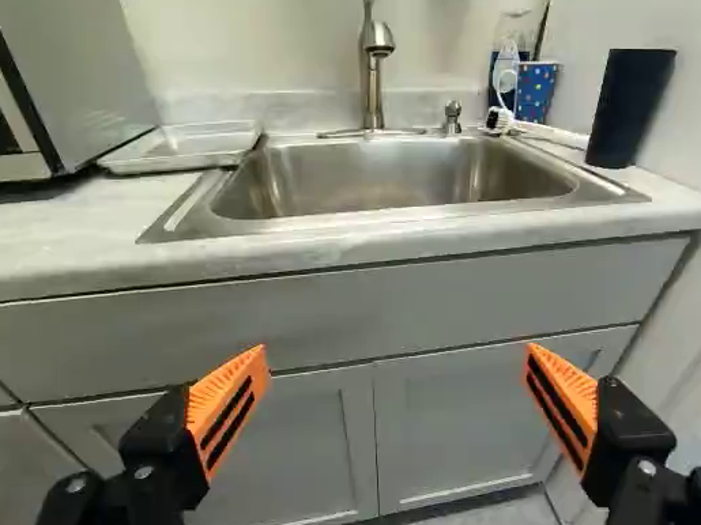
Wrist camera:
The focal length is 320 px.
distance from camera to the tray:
584 millimetres
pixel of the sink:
(394, 174)
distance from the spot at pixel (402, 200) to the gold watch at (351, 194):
not in view
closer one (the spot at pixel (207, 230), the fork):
not in this picture
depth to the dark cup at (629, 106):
451 millimetres
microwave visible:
yes
